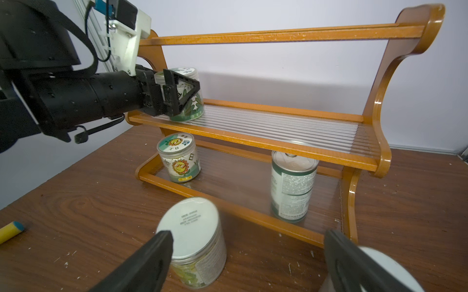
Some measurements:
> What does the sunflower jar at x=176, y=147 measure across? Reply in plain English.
78 millimeters
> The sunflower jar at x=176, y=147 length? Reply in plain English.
Approximately 114 millimeters.
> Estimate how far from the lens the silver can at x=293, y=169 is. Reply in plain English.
Roughly 251 millimeters.
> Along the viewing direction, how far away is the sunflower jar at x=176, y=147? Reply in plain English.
The sunflower jar at x=176, y=147 sits about 367 millimeters away.
